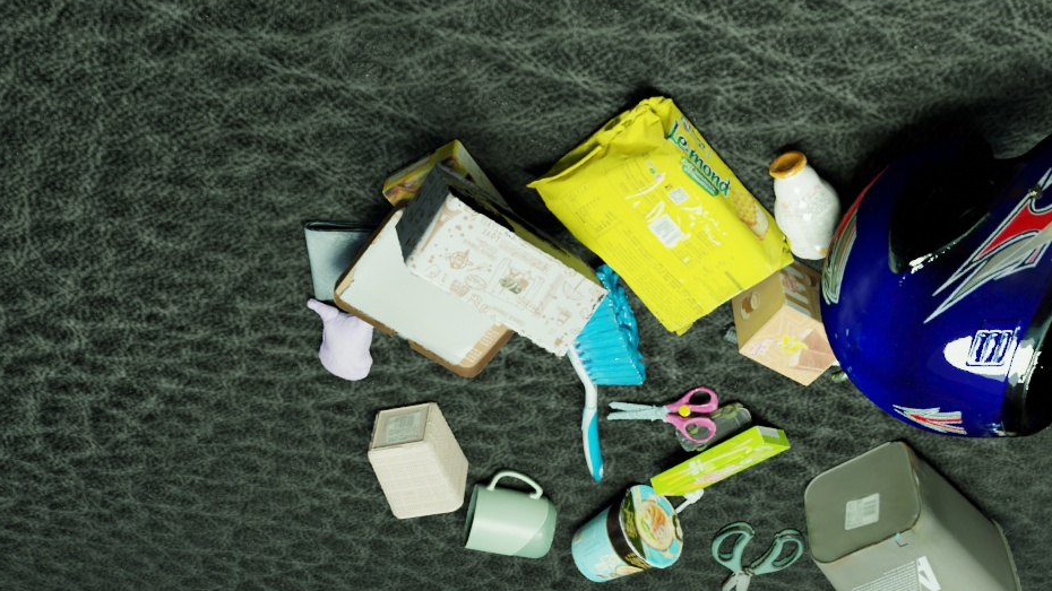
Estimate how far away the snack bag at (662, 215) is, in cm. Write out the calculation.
Edges: (591, 134), (731, 299)
Real size across the view ~ 21.3 cm
Size in the image = sqrt((731 - 591)**2 + (299 - 134)**2) = 216 px
Focal length ~ 1040 px
Depth = focal length * real size / size in the image = 1040 * 21.3 / 216 = 102.6 cm
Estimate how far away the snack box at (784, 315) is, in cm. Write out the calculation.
Edges: (783, 268), (808, 385)
Real size across the view ~ 12.6 cm
Size in the image = sqrt((808 - 783)**2 + (385 - 268)**2) = 120 px
Depth = focal length * real size / size in the image = 1040 * 12.6 / 120 = 109.2 cm
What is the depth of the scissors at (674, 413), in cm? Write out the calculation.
Edges: (609, 404), (715, 433)
Real size across the view ~ 13.0 cm
Size in the image = sqrt((715 - 609)**2 + (433 - 404)**2) = 110 px
Depth = focal length * real size / size in the image = 1040 * 13.0 / 110 = 122.9 cm
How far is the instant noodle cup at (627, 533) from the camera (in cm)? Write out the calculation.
Edges: (572, 539), (683, 539)
Real size across the view ~ 14.6 cm
Size in the image = 683 - 572 = 111 px
Depth = focal length * real size / size in the image = 1040 * 14.6 / 111 = 136.8 cm
